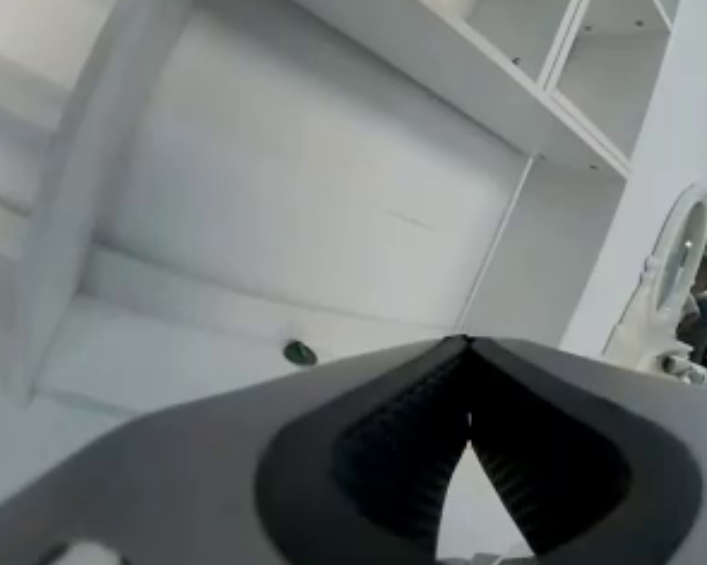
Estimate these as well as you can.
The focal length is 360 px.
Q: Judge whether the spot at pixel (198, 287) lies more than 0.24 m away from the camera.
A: Yes
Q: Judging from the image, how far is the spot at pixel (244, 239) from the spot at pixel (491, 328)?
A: 0.489 m
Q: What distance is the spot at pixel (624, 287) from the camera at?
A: 1.102 m
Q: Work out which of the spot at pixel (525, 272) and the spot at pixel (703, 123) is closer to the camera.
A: The spot at pixel (525, 272)
